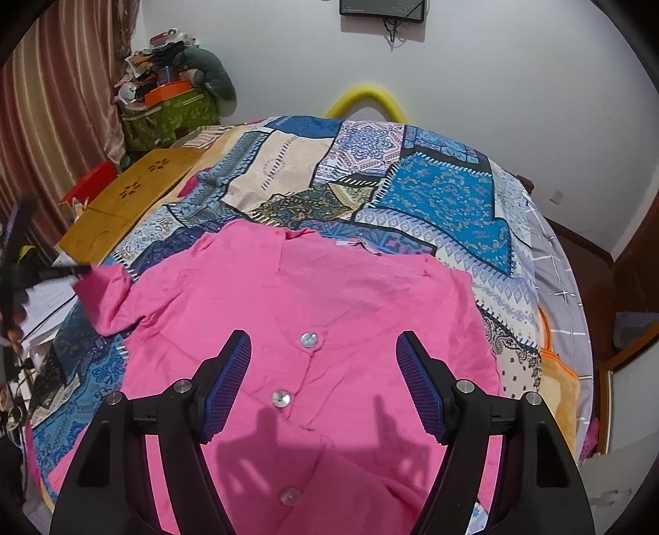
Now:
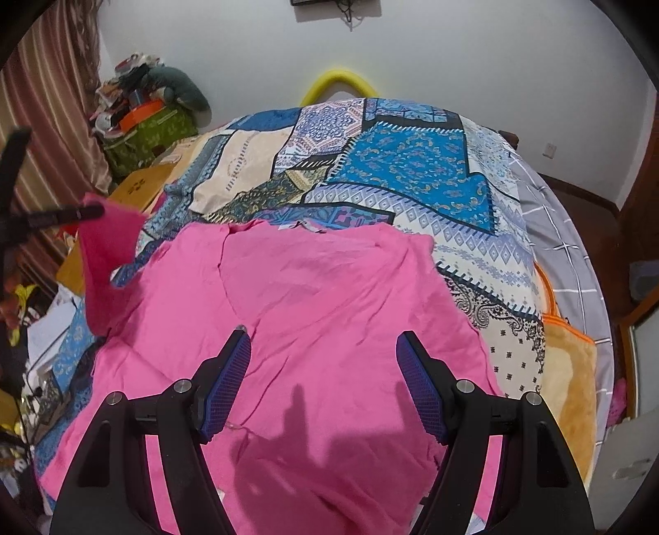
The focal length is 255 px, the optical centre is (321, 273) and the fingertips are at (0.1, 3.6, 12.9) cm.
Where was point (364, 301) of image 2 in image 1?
[418, 323]
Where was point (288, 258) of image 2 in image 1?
[351, 275]
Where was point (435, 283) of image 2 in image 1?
[474, 314]
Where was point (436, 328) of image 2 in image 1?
[469, 351]
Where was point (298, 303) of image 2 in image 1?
[362, 318]
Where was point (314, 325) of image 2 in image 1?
[376, 339]
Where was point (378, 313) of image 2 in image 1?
[428, 334]
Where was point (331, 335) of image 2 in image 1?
[390, 349]
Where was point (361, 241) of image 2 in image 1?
[413, 269]
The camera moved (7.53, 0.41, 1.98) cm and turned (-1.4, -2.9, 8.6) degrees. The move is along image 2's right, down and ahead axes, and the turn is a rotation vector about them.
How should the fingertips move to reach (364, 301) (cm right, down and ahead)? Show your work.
Match in image 1: (418, 323)
Lens distortion: too large to triangulate
Depth ≈ 20.1 cm
Right of the camera = (x - centre x) · depth / focal length = (364 - 321) · 20.1 / 255 = 3.4 cm
Down from the camera = (y - centre y) · depth / focal length = (301 - 273) · 20.1 / 255 = 2.2 cm
From the fingertips = (right, down, depth) - fingertips = (3.4, 2.2, 20.1) - (0.1, 3.6, 12.9) = (3.3, -1.4, 7.2) cm
Between the fingers? no
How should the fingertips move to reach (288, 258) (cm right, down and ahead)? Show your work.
Match in image 1: (351, 275)
Lens distortion: small
With the camera's turn undone = (351, 275) rotated by (1.4, 2.9, -8.6) degrees = (364, 263)
Parallax in x = 364 - 288 = 76 px
Pixels from centre = 364 - 321 = 43 px
Depth = (focal length · move right - pixels from centre · move ahead) / parallax = (255 · 7.53 - 43 · 1.98) / 76 = (1920.15 - 85.14) / 76 = 1835.01 / 76 = 24.1 cm
Right of the camera = (x - centre x) · depth / focal length = (288 - 321) · 24.1 / 255 = -3.1 cm
Down from the camera = (y - centre y) · depth / focal length = (258 - 273) · 24.1 / 255 = -1.4 cm
From the fingertips = (right, down, depth) - fingertips = (-3.1, -1.4, 24.1) - (0.1, 3.6, 12.9) = (-3.2, -5.0, 11.2) cm
Between the fingers? no
